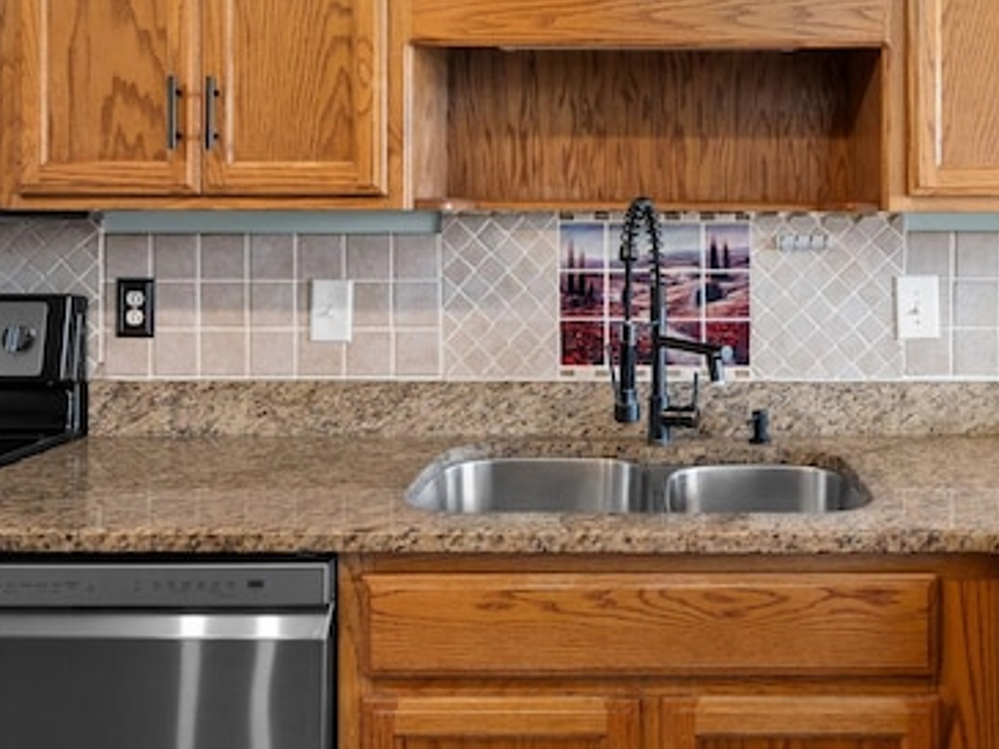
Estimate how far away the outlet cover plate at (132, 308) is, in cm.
232.8
